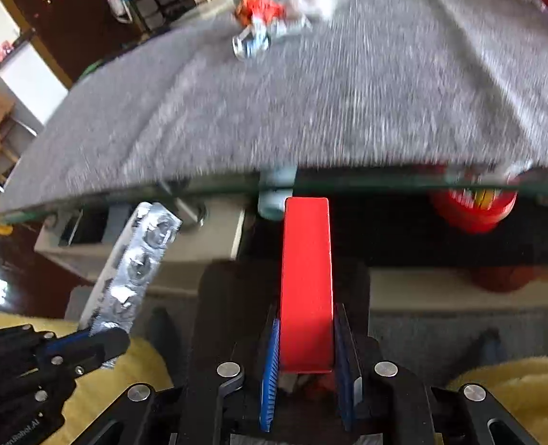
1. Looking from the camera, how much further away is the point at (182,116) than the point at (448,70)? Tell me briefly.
6.9 cm.
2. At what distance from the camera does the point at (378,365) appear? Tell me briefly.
Maybe 7.6 cm.
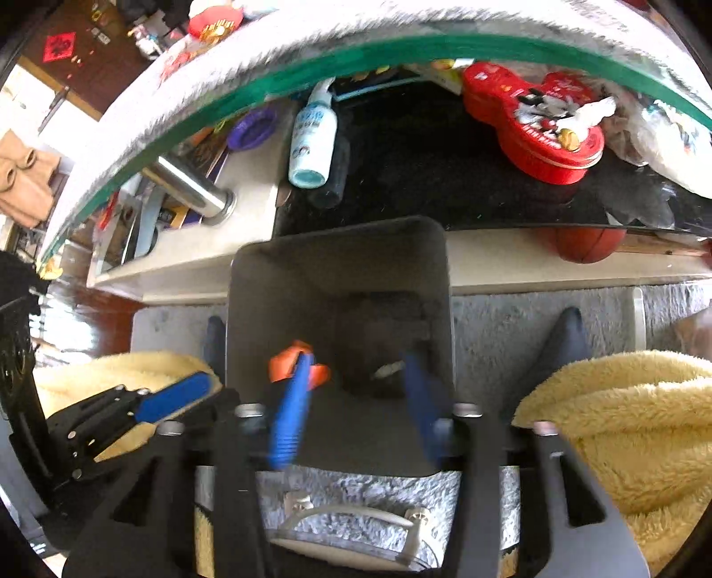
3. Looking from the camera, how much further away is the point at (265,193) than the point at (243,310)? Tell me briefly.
4.0 cm.
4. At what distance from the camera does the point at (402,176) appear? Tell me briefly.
Maybe 23.7 cm.
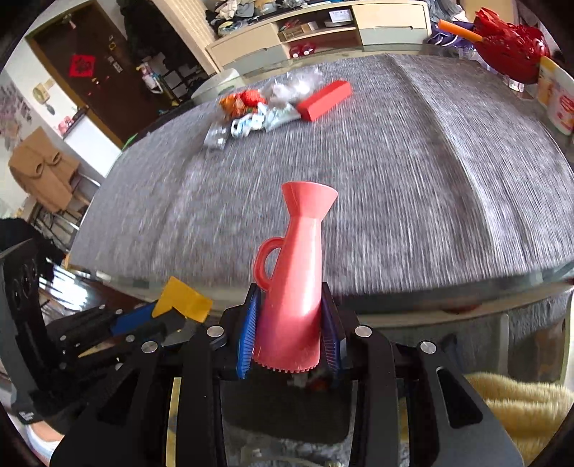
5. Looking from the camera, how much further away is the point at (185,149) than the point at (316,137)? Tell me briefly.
10.6 cm.
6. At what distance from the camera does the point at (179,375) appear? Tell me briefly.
Maybe 6.2 cm.
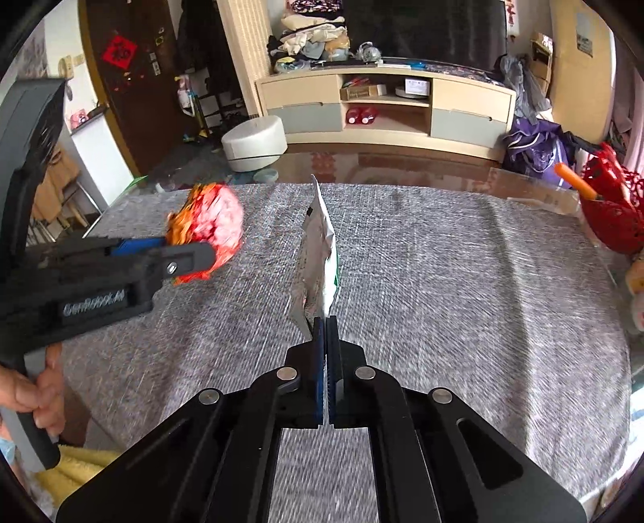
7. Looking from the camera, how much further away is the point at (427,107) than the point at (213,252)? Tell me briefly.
94.2 cm.
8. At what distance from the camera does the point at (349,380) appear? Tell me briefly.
Maybe 7.7 cm.
